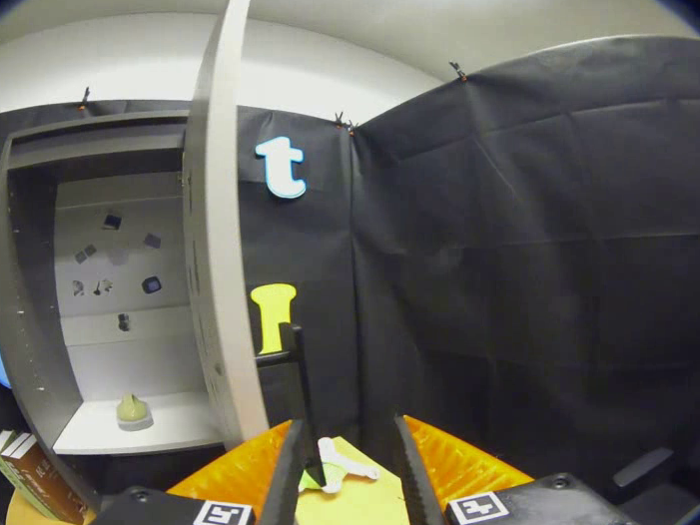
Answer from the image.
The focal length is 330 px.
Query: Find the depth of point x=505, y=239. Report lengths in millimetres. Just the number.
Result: 861
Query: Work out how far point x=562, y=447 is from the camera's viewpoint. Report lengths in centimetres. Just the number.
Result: 63.9
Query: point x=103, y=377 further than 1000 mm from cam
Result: no
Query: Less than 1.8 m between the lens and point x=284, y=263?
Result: yes
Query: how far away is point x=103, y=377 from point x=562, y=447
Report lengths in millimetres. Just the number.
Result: 1231
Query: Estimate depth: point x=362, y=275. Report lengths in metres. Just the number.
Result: 1.326
